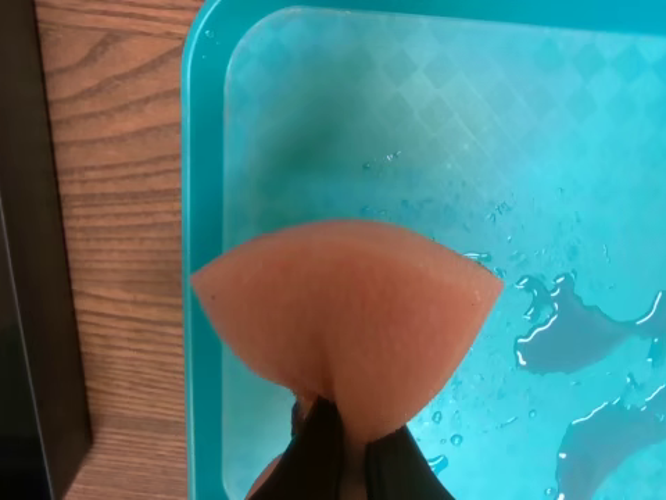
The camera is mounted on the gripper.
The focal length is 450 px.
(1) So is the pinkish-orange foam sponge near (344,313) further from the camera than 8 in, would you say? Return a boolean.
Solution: false
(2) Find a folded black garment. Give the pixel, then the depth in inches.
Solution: not visible
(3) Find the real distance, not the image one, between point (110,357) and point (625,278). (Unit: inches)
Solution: 10.4
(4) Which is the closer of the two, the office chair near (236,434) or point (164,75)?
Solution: not found
